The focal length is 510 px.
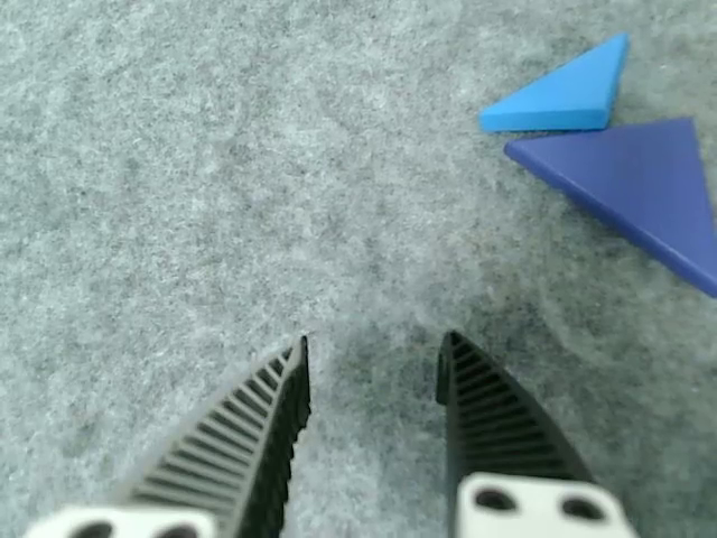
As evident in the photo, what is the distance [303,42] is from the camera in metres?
0.165

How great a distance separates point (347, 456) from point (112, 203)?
109mm

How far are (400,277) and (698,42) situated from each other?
0.353ft

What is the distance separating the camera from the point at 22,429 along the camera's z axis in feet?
0.540

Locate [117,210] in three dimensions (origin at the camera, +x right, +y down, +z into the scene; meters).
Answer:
(-0.075, -0.017, 0.166)

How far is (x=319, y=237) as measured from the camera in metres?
0.156

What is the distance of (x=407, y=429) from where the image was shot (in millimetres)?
147

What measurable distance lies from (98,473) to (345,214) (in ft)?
0.366

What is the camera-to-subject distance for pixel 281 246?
0.517 ft

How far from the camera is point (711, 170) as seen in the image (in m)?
0.141

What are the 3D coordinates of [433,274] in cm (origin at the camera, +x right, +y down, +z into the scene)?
(2.5, 0.3, 15.0)

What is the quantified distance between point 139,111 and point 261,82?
0.138ft

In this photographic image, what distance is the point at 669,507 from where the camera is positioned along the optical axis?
13.3 centimetres

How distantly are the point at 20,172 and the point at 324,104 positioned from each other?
105 mm

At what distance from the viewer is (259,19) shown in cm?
16.7

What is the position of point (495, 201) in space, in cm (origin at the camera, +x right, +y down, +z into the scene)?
(4.4, -1.8, 14.9)

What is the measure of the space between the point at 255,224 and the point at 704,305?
0.422 feet

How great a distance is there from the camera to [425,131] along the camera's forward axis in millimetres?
154
